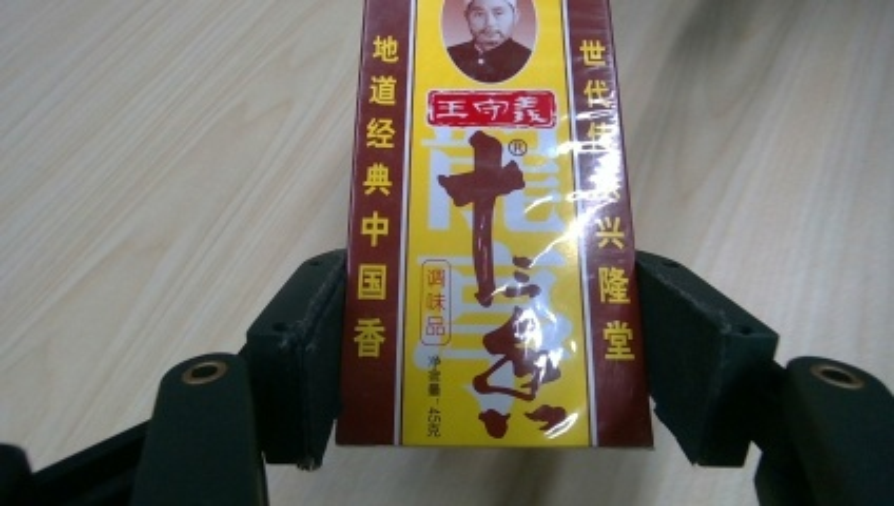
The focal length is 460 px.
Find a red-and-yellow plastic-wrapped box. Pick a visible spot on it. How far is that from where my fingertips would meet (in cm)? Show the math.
Where the fingertips would meet: at (486, 283), depth ≈ 11.4 cm
Red-and-yellow plastic-wrapped box: at (492, 344), depth ≈ 7.8 cm
Ahead = object depth - fingertip depth = 7.8 - 11.4 = -3.6 cm
Right of the fingertips ≈ -0.2 cm
Down from the fingertips ≈ 0.8 cm
Total distance = sqrt(ahead^2 + right^2 + down^2) = sqrt((-3.6)^2 + (-0.2)^2 + 0.8^2) = 3.7 cm
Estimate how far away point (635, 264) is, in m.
0.084
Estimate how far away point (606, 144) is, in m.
0.089
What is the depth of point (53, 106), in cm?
22.8
